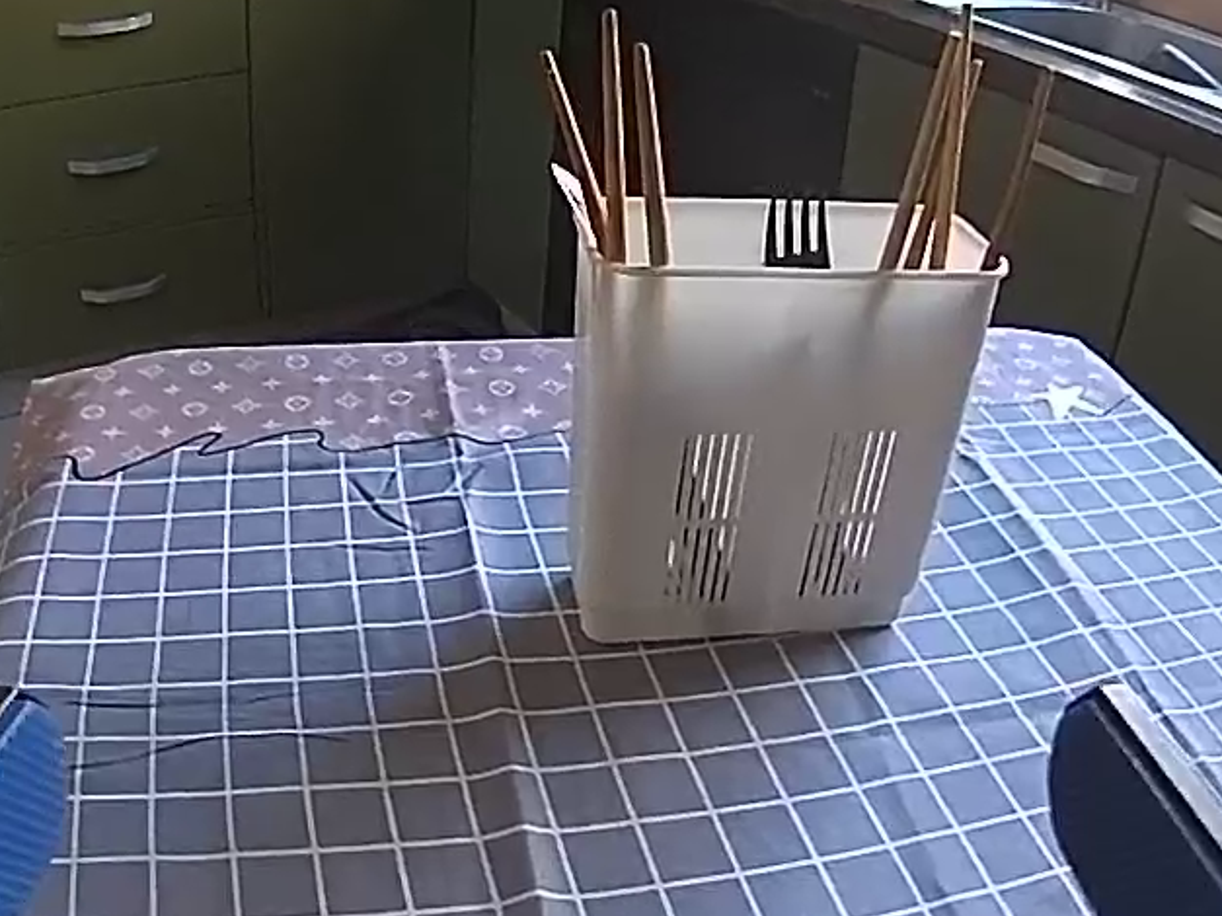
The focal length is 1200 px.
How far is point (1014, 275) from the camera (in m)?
1.145
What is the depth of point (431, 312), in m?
2.194
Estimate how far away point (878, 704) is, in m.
0.425
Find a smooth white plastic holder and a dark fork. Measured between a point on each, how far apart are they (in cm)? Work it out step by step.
Smooth white plastic holder: pixel (764, 425), depth ≈ 40.4 cm
Dark fork: pixel (798, 215), depth ≈ 43.2 cm
Gap across the image ≈ 7.8 cm
Depth gap = 43.2 - 40.4 = 2.8 cm
Distance = √(gap across the image² + depth gap²) = √(7.8² + 2.8²) = 8.3 cm
